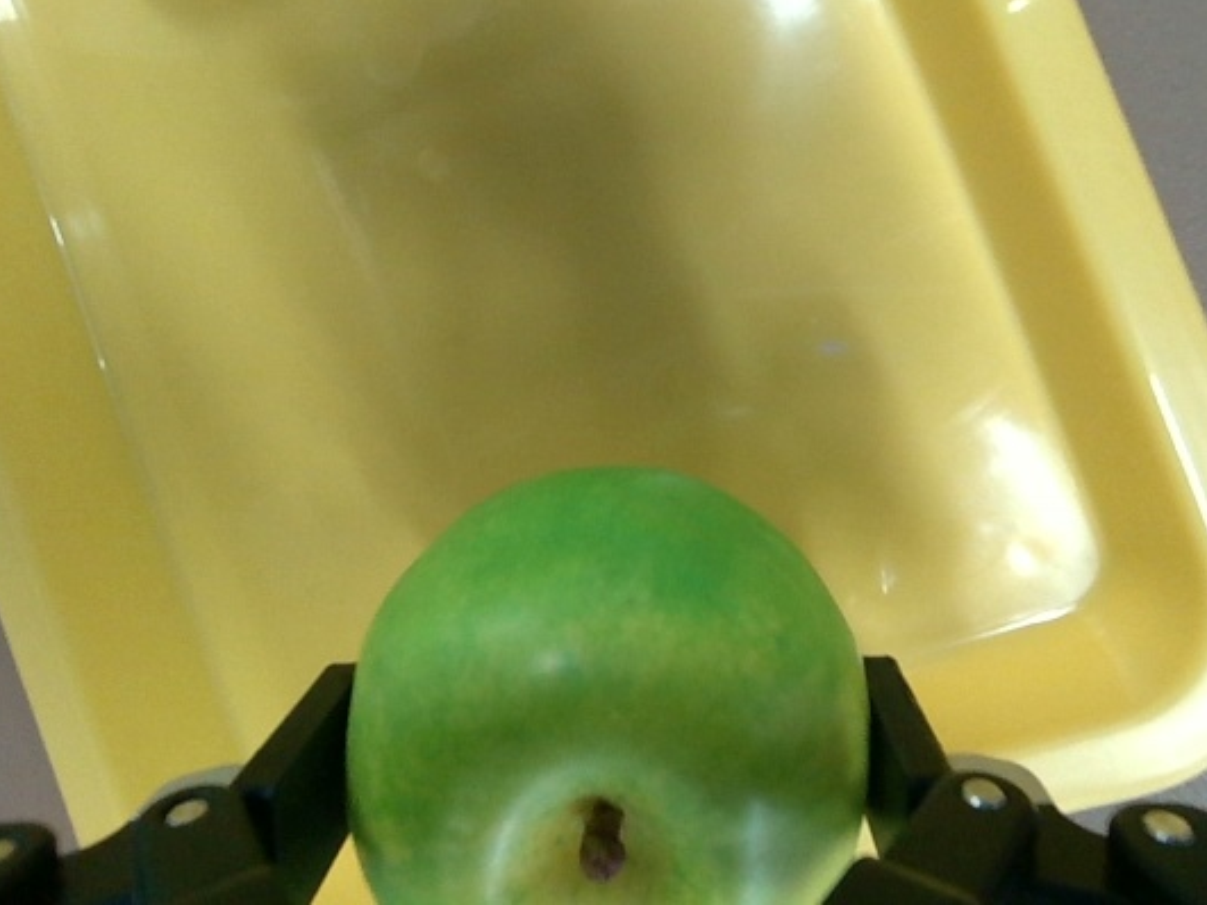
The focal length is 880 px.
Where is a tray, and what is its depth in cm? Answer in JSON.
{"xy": [405, 164], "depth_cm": 20.9}
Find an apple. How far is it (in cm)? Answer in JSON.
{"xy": [612, 701], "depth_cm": 11.0}
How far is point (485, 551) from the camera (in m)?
0.124
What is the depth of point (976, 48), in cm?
16.2
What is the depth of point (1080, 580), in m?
0.176
